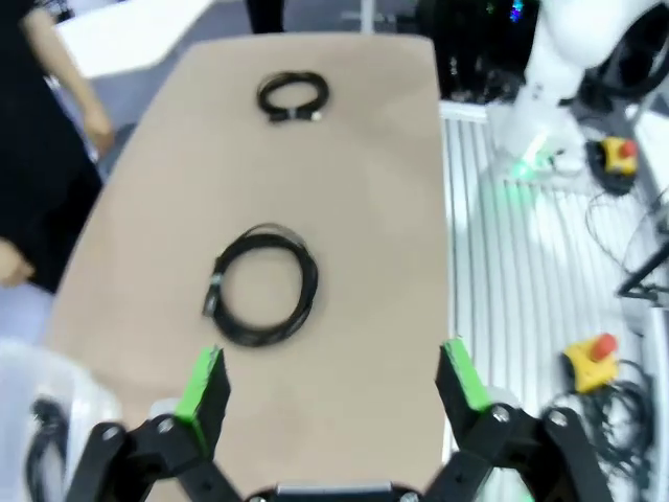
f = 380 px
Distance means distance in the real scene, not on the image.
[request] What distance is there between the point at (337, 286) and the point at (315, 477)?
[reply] 23.7 cm.
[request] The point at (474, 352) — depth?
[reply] 57.2 cm.
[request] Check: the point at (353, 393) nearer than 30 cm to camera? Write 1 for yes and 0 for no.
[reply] 0
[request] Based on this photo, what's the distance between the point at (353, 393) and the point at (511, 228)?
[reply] 46.3 cm.
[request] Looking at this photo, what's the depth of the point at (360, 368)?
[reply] 43.3 cm.
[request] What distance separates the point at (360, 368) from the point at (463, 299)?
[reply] 27.1 cm.
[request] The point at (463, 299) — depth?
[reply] 61.7 cm.
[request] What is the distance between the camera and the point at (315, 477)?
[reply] 37.6 cm.
